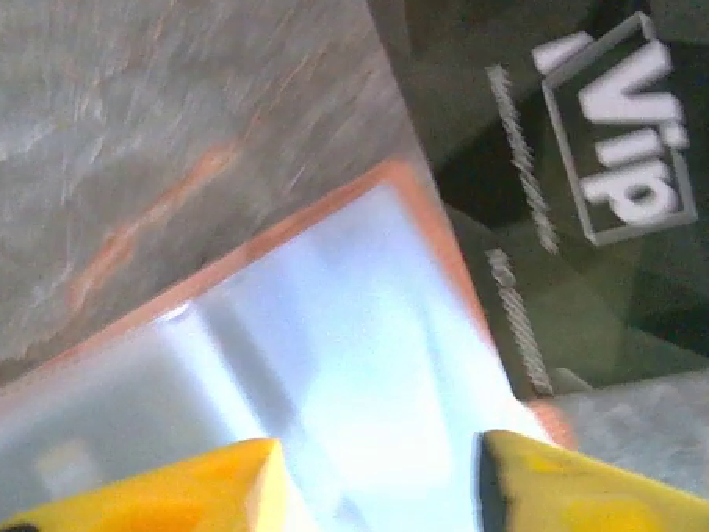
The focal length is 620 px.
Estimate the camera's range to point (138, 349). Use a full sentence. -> From where the picture was taken, point (138, 349) is about 0.137 m away.
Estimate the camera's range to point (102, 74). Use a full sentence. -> From where the picture was taken, point (102, 74) is about 0.147 m away.
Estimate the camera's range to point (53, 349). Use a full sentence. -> From where the picture was taken, point (53, 349) is about 0.130 m away.
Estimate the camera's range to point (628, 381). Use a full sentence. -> From where the picture was taken, point (628, 381) is about 0.102 m away.
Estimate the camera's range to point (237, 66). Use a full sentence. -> From where the picture was taken, point (237, 66) is about 0.166 m away.
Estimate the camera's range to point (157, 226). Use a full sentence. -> From where the picture was taken, point (157, 226) is about 0.146 m away.
